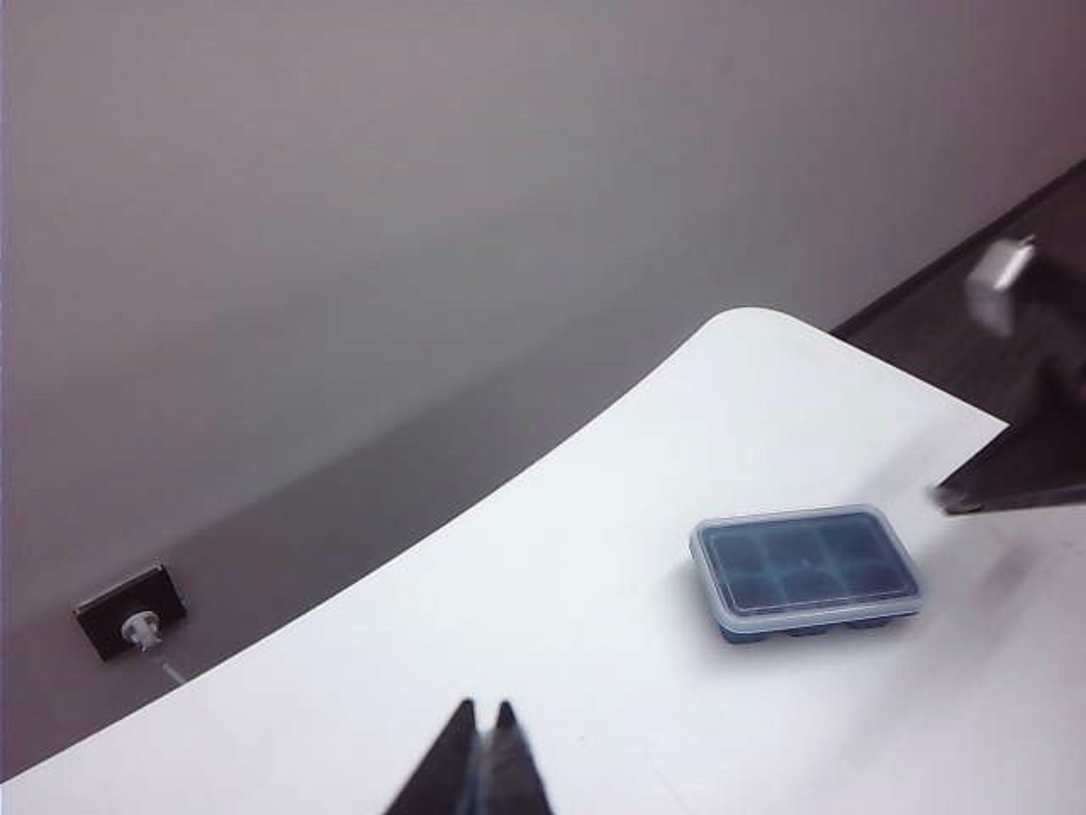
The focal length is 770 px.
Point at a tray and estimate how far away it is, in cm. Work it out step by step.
Pixel: (806, 579)
Edge pixels: (702, 584), (908, 556)
Size in pixels = sqrt((908 - 702)^2 + (584 - 556)^2) = 208 px
Real size ≈ 11.5 cm
Depth = focal length * real size / size in pixels = 770 * 11.5 / 208 = 42.6 cm
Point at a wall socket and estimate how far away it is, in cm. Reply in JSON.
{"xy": [123, 612], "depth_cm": 77.1}
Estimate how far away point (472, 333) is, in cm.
88.4
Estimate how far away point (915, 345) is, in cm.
155.9
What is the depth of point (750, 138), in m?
1.02
